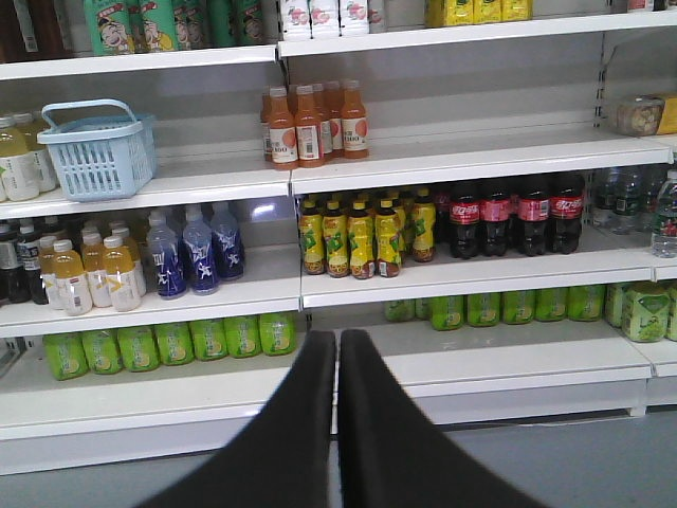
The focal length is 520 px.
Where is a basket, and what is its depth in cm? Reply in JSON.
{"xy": [102, 156], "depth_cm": 111.5}
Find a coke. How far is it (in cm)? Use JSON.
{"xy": [463, 200], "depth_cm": 137.6}
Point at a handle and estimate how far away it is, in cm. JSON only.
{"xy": [57, 106], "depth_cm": 108.7}
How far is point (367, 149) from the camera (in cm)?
138.0
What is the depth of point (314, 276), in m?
1.407
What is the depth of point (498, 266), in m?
1.376
